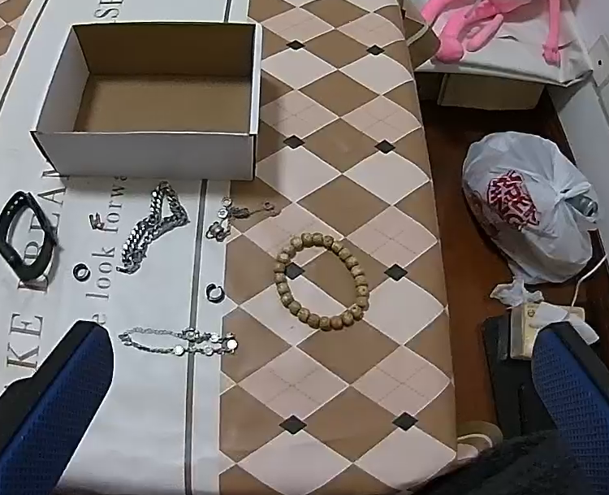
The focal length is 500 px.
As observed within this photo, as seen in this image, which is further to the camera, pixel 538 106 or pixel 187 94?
pixel 538 106

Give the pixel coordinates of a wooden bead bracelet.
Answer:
(321,283)

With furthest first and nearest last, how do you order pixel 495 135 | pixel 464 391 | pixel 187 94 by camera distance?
pixel 495 135 → pixel 464 391 → pixel 187 94

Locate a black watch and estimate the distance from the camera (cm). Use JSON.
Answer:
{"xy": [24, 231], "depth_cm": 39.0}

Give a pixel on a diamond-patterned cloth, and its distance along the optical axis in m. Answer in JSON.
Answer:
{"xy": [352, 135], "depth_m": 0.455}

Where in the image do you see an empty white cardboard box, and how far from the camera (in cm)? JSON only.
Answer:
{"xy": [157, 102], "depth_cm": 44.7}

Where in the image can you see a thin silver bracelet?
(177, 338)

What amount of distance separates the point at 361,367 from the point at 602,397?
30.5 centimetres

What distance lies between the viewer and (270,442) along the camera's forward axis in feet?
1.16

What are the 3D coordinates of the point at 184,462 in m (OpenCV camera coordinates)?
(-0.088, 0.160, 0.340)

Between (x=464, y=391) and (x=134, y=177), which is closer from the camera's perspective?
(x=134, y=177)

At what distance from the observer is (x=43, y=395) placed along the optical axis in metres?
0.08

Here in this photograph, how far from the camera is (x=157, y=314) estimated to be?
14.89 inches

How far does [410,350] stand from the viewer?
0.39 metres

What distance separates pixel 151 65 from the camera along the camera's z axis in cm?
44.7

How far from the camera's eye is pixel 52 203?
0.40 meters

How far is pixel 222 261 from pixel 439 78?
663mm

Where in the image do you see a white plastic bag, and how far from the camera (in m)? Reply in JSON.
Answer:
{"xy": [534, 212], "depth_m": 0.756}

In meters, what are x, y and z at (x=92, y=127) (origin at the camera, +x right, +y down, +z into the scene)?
(-0.199, -0.107, 0.430)

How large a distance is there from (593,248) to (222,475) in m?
0.84

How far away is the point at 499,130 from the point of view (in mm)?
1017

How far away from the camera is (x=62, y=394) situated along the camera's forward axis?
89 millimetres

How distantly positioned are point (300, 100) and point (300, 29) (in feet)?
0.32
